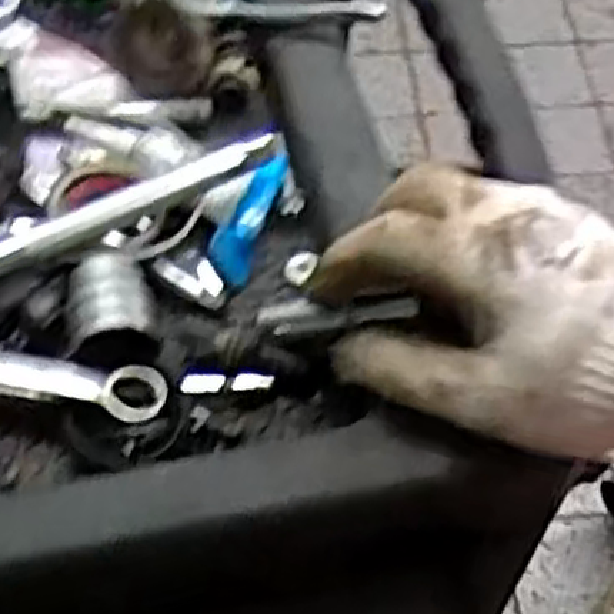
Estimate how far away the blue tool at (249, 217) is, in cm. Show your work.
Opposite edges: (280, 146), (224, 284)
True size parallel to the image plane ~ 7.2 cm
Apparent size = sqrt((280 - 224)**2 + (284 - 146)**2) = 149 px
Focal length ~ 1090 px
Depth = focal length * true size / apparent size = 1090 * 7.2 / 149 = 52.7 cm
